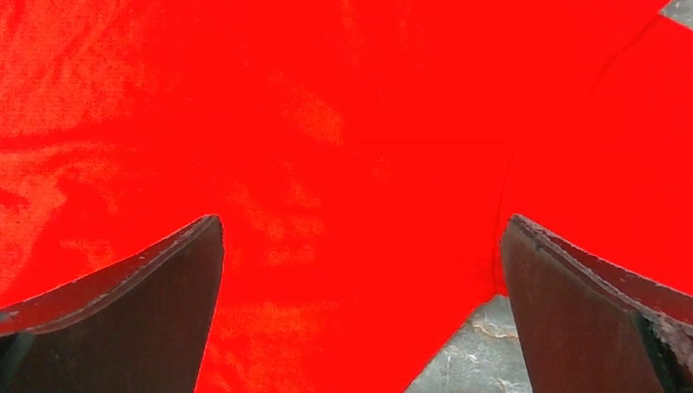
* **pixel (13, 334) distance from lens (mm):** 66
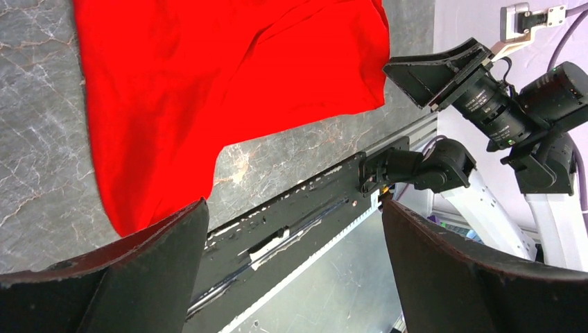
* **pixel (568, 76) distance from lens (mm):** 335
